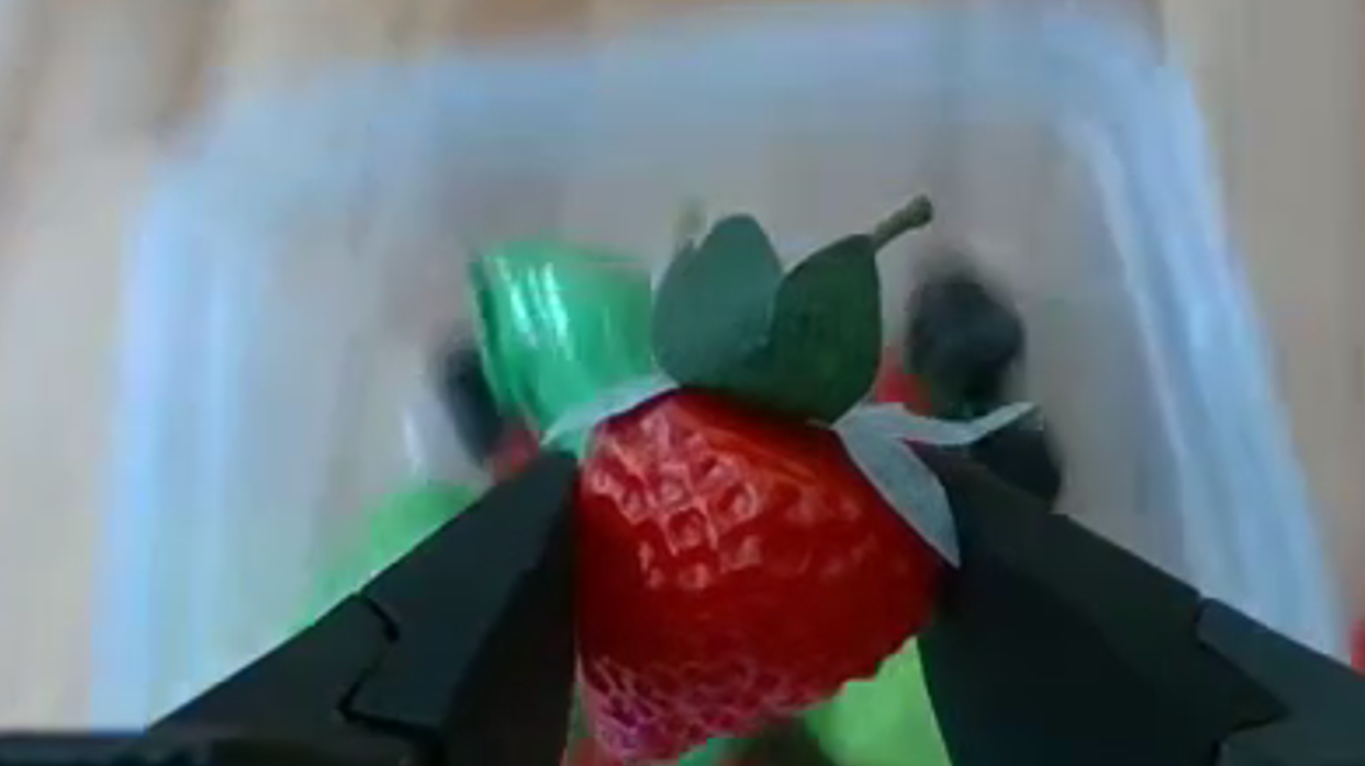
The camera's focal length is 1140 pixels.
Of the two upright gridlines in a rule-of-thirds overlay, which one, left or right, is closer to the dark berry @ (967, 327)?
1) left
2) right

2) right

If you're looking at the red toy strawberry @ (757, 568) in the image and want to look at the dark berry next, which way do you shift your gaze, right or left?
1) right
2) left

1) right

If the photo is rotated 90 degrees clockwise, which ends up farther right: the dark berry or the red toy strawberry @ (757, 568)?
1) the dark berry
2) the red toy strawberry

1) the dark berry

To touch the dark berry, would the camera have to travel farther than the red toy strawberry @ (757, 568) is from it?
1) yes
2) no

1) yes

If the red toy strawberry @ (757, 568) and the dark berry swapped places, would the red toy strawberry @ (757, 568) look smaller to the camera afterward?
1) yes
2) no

1) yes

